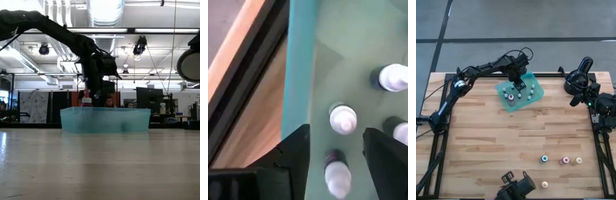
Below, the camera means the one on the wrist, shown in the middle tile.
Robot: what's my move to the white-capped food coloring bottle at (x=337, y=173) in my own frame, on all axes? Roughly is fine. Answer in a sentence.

Head 0 inches to the left, 1 inch down and 0 inches back.

